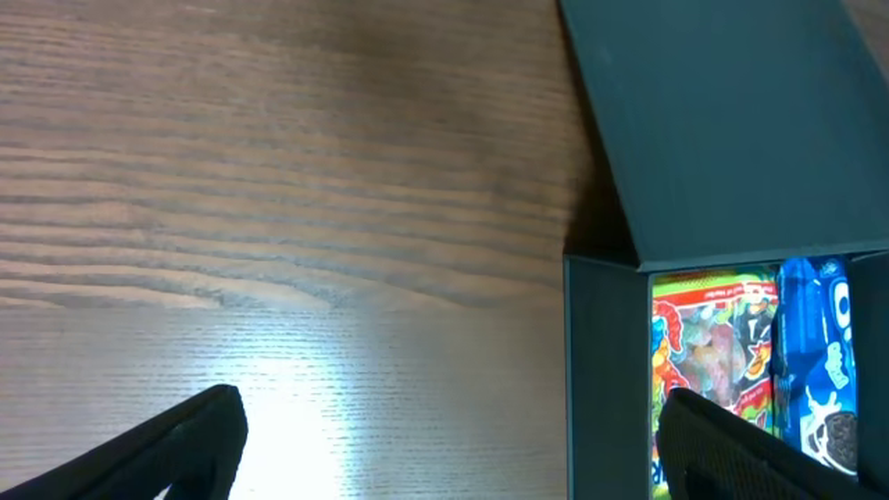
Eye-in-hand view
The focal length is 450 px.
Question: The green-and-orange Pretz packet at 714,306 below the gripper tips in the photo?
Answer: No.

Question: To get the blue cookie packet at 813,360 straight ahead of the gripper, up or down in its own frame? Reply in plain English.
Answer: In the gripper's frame, pointing straight at the blue cookie packet at 813,360 requires the gripper to move down.

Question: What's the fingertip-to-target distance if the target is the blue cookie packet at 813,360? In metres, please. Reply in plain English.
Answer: The separation between the fingertips and the blue cookie packet at 813,360 measures 0.297 m.

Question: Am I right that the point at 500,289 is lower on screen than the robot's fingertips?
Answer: No.

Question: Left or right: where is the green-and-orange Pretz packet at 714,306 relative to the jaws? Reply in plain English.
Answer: Measured against the claw, the green-and-orange Pretz packet at 714,306 lies right.

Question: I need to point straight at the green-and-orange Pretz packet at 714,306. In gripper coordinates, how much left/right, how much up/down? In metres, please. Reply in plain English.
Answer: Aligning the claw with the green-and-orange Pretz packet at 714,306 in the end effector's frame takes 0.162 m right and 0.078 m down.

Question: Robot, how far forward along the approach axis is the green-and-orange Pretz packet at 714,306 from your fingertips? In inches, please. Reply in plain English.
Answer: Along the gripper's pointing direction, the green-and-orange Pretz packet at 714,306 lies ahead of the fingertips by 6.3 in.

